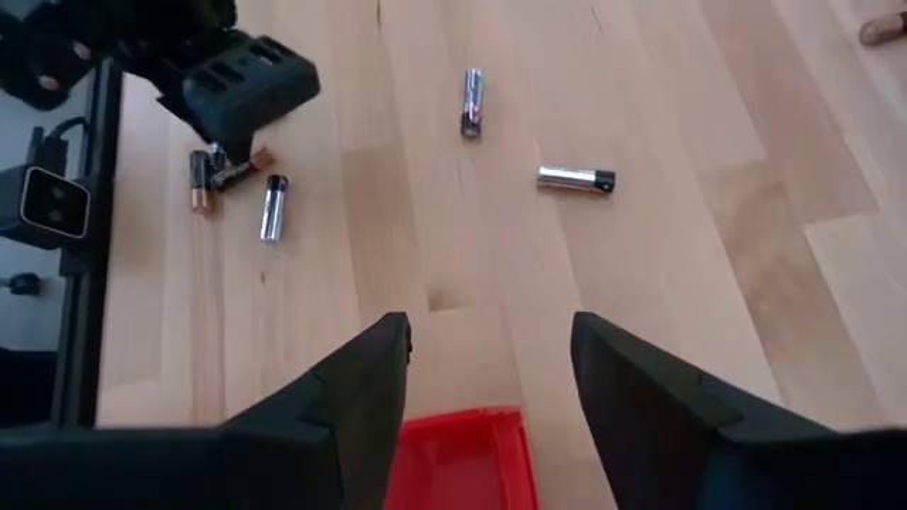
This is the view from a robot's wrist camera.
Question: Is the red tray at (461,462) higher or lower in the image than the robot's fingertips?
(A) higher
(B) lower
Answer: (B) lower

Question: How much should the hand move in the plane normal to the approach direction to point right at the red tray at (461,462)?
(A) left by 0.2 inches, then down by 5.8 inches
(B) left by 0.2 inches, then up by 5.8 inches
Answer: (A) left by 0.2 inches, then down by 5.8 inches

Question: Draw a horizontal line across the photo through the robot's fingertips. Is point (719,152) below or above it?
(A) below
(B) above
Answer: (B) above

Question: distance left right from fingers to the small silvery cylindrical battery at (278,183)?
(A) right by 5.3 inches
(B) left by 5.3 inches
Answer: (B) left by 5.3 inches

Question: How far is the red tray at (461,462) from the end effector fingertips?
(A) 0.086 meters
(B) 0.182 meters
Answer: (B) 0.182 meters

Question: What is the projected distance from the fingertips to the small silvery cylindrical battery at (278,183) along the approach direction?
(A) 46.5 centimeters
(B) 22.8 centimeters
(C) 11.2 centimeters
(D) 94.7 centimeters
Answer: (B) 22.8 centimeters

